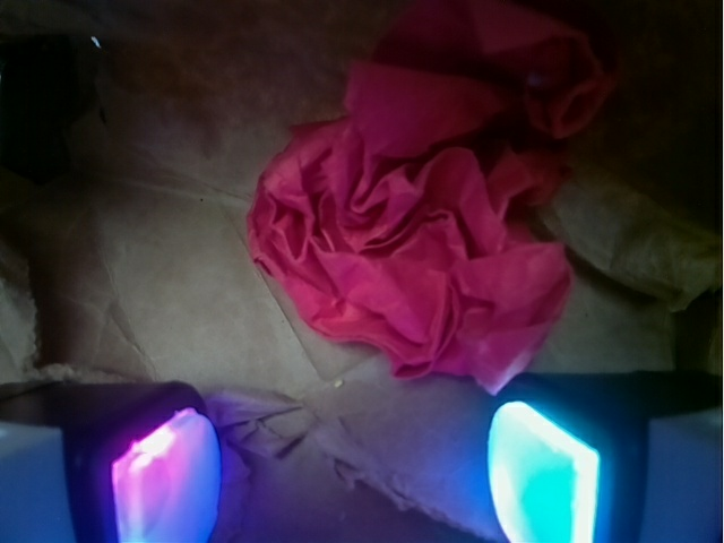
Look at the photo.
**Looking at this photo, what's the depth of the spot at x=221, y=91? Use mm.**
Around 85 millimetres.

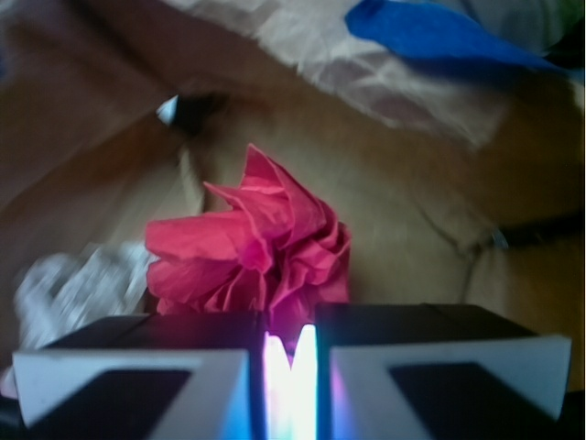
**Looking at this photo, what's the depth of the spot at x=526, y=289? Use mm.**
Around 109 millimetres.

